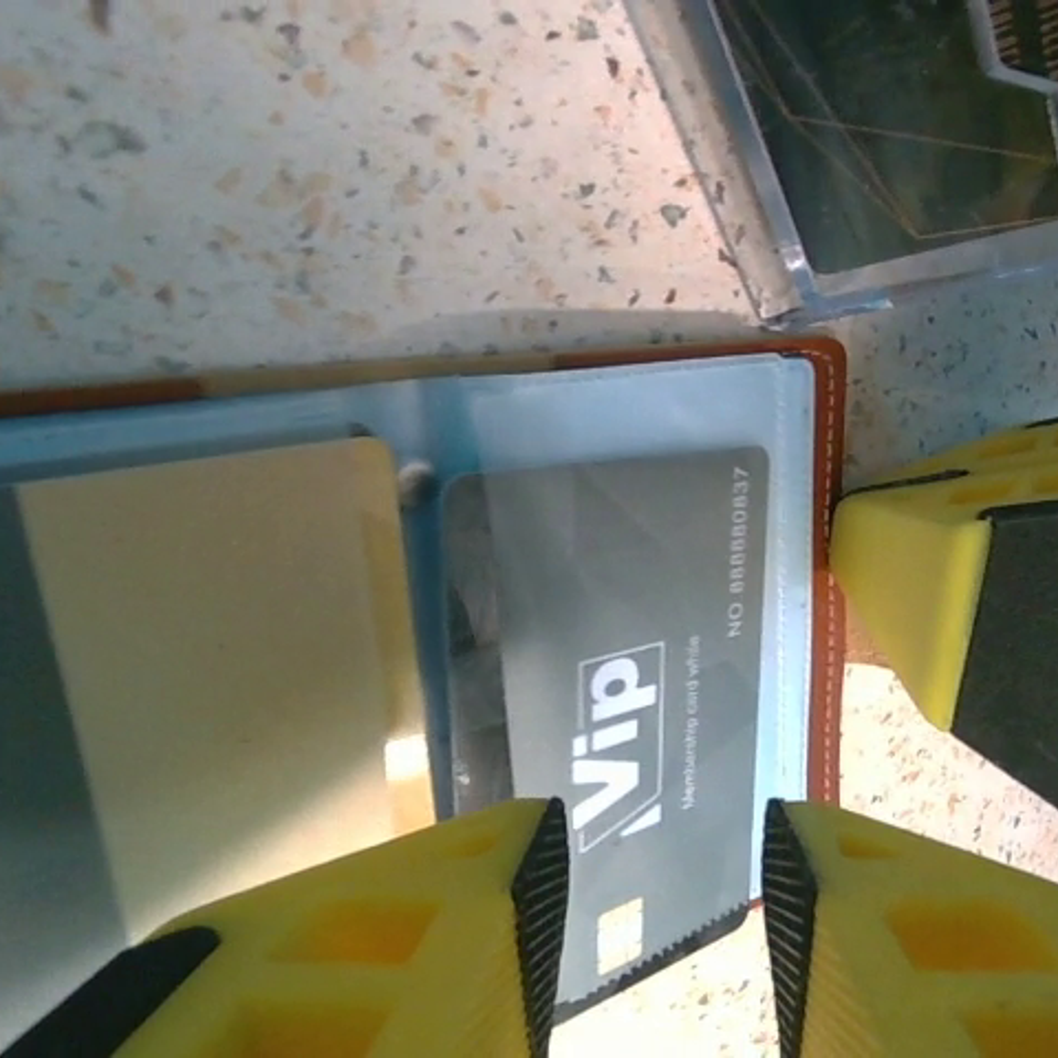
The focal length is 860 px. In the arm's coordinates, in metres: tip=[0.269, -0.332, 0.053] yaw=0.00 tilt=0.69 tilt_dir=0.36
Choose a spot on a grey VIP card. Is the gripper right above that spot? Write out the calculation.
Grey VIP card: pixel (611, 596)
Going straight down, the gripper lands at: (527, 733)
Offset right in the image ≈ 0.015 m
Offset up in the image ≈ 0.016 m
Image right, in the arm's axes = (cos(yaw), sin(yaw)) = (cos(0.00), sin(0.00)) = (1.000, 0.000)
Image up, in the arm's axes = (-sin(yaw), cos(yaw)) = (0.000, 1.000)
Move = offset right × image right + offset up × image up = 0.015 × (1.000, 0.000) + 0.016 × (0.000, 1.000) = (0.015, 0.016) m
Target = tip + move = (0.269, -0.332) + (0.015, 0.016) = (0.284, -0.316) m
Distance to move = √(0.015² + 0.016²) = 0.022 m
Lined up (within 0.02 m)? 0.022 ≥ 0.02, so no
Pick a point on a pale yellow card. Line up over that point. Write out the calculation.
Pale yellow card: pixel (214, 662)
Going straight down, the gripper lands at: (527, 733)
Offset right in the image ≈ -0.037 m
Offset up in the image ≈ 0.020 m
Image right, in the arm's axes = (cos(yaw), sin(yaw)) = (cos(0.00), sin(0.00)) = (1.000, 0.000)
Image up, in the arm's axes = (-sin(yaw), cos(yaw)) = (0.000, 1.000)
Move = offset right × image right + offset up × image up = -0.037 × (1.000, 0.000) + 0.020 × (0.000, 1.000) = (-0.037, 0.020) m
Target = tip + move = (0.269, -0.332) + (-0.037, 0.020) = (0.232, -0.312) m
Distance to move = √((-0.037)² + 0.020²) = 0.042 m
Lined up to begin with (within 0.02 m)? 0.042 ≥ 0.02, so no
